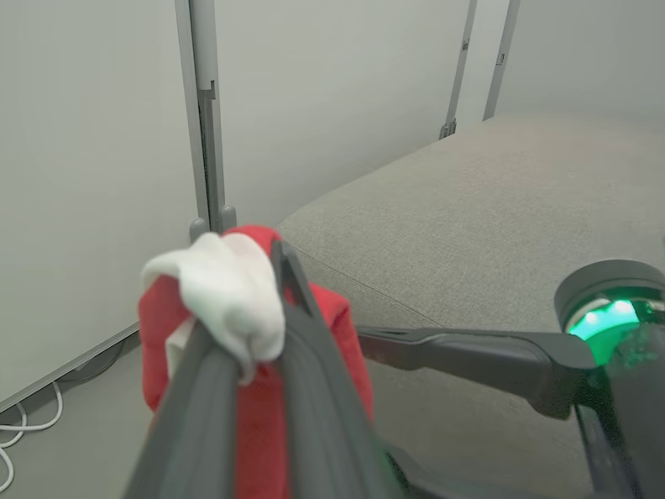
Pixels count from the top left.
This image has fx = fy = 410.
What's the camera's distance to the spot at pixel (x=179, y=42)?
24.6 inches
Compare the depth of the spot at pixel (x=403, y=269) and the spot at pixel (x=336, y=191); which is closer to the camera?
the spot at pixel (x=403, y=269)
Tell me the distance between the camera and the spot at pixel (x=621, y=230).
22.5 inches
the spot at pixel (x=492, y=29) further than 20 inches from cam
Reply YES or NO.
YES
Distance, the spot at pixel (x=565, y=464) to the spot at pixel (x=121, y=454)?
24.1 inches
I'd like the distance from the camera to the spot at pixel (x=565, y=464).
15.3 inches
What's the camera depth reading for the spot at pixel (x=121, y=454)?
25.0 inches
